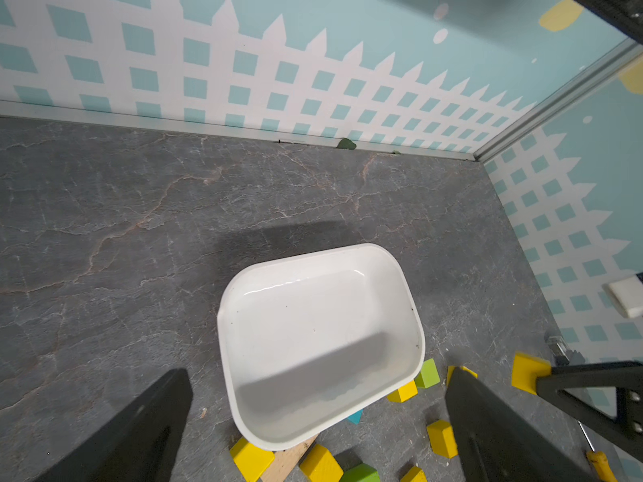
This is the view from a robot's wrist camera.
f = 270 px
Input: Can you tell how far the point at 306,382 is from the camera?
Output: About 32.9 cm.
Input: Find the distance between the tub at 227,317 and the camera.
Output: About 27.1 cm.
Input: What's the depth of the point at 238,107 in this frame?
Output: About 41.2 cm.
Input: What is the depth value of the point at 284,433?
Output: About 26.8 cm.
